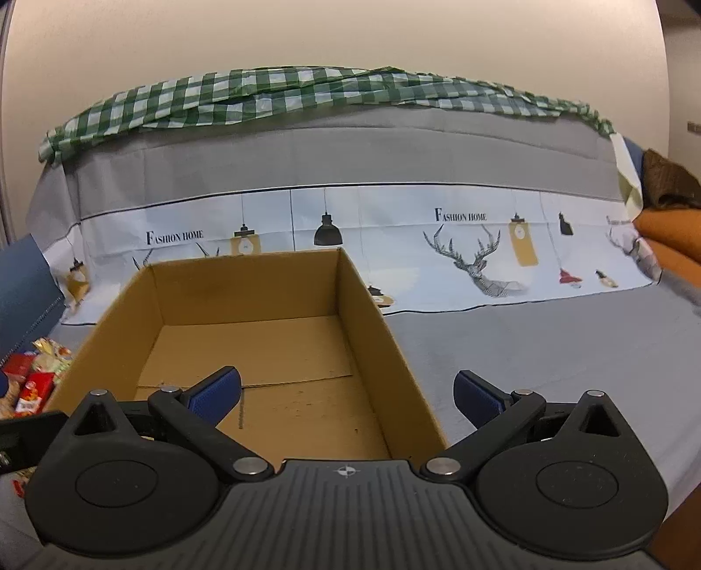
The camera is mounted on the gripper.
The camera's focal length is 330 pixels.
The grey printed cover at (x=351, y=228) — depth? Use a full sentence.
The range from the camera to the grey printed cover at (x=351, y=228) is 64.7 centimeters.
How far is the green checked cloth at (x=307, y=87) from me, looking through this camera? Use a full sentence.
The distance from the camera to the green checked cloth at (x=307, y=87) is 57.5 centimeters.
Tell me if the spot at (x=321, y=33) is nearer to the camera than 100 centimeters. Return a boolean.
True
Work out how far the spot at (x=355, y=80) is from the camera's viewpoint. Use a full sentence.
Seen from the camera, the spot at (x=355, y=80) lies at a depth of 58.8 centimeters.
What is the distance between the camera and the spot at (x=404, y=83)? Use a full sentence.
The picture puts the spot at (x=404, y=83) at a depth of 60.0 centimeters.
The spot at (x=424, y=43) is less than 29 centimeters from camera, true? Return a boolean.
False
Report the depth value at the spot at (x=241, y=194). Use a full sentence.
The camera is separated from the spot at (x=241, y=194) by 60.4 centimeters.
